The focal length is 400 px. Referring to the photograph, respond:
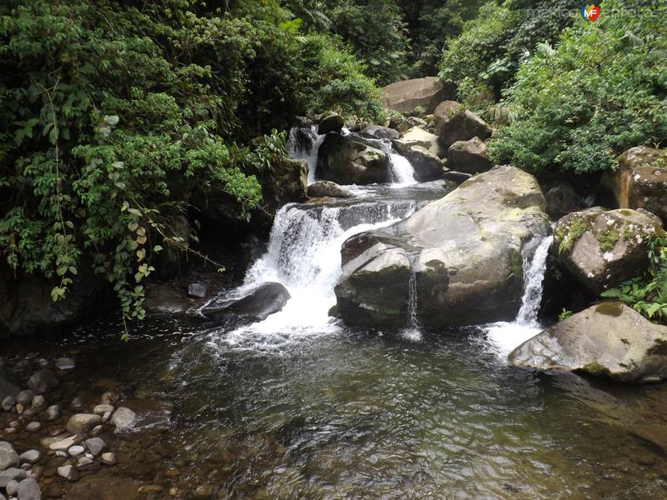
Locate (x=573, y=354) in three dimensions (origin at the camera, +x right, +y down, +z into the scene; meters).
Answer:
(3.40, 1.49, 5.64)

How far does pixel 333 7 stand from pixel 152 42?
1820cm

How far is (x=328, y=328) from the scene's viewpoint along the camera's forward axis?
281 inches

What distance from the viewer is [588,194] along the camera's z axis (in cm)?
875

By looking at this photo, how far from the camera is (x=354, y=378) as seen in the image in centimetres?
555

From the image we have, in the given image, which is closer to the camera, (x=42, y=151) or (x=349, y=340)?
(x=42, y=151)

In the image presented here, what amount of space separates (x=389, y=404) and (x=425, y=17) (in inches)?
1017

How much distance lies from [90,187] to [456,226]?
611cm

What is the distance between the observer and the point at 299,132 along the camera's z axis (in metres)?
14.0

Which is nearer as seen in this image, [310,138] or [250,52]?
[250,52]

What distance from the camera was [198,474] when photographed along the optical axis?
3.92m

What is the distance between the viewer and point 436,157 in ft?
45.3

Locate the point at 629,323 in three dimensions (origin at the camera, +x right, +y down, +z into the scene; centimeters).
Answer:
(407, 102, 546)

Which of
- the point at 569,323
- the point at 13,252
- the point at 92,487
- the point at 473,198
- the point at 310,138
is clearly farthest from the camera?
the point at 310,138

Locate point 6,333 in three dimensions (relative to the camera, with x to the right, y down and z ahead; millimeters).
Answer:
(-4970, 1273, 6031)

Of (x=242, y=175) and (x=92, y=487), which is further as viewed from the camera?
(x=242, y=175)

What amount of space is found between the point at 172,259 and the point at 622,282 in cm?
808

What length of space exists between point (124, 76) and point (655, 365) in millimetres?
7906

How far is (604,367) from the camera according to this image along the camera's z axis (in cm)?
530

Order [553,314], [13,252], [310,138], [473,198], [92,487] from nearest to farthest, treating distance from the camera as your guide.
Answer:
[92,487], [13,252], [553,314], [473,198], [310,138]

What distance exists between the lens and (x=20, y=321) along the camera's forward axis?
6070mm

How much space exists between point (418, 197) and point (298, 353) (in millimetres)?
6662

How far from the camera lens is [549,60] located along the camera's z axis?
1007cm
